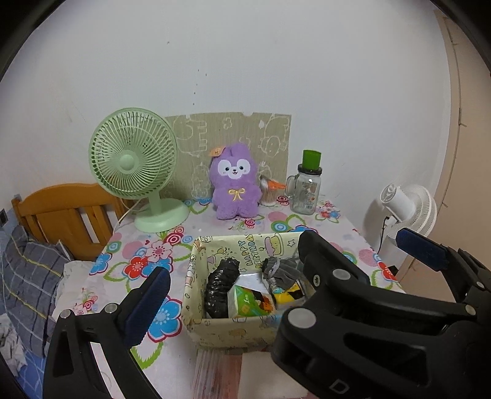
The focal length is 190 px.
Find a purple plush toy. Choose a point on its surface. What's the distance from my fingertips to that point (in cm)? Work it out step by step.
Where the fingertips would meet: at (247, 263), depth ~ 13.1 cm
Purple plush toy: at (234, 181), depth ~ 50.1 cm
Ahead = object depth - fingertip depth = 50.1 - 13.1 = 37.0 cm
Right of the fingertips ~ -3.4 cm
Down from the fingertips ~ -12.2 cm
Distance = sqrt(ahead**2 + right**2 + down**2) = sqrt(37.0**2 + (-3.4)**2 + (-12.2)**2) = 39.1 cm
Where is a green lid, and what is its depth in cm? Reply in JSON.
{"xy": [311, 159], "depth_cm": 47.6}
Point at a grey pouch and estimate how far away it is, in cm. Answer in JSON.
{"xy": [278, 272], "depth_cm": 27.9}
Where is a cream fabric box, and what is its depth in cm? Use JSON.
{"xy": [196, 325], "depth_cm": 17.0}
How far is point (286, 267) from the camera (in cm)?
28.5
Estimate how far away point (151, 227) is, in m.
0.47
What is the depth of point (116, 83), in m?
0.38
